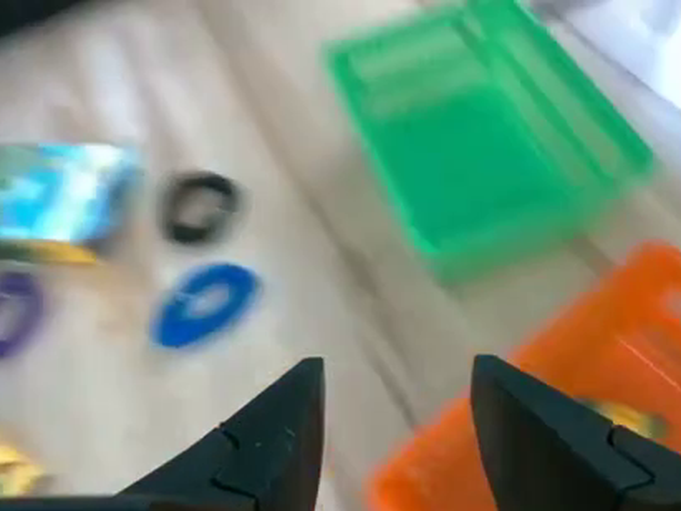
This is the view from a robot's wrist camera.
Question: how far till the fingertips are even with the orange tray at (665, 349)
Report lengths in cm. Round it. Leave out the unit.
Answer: 12

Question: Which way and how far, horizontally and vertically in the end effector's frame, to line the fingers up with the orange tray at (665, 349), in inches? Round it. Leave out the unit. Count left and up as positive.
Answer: -5, -2

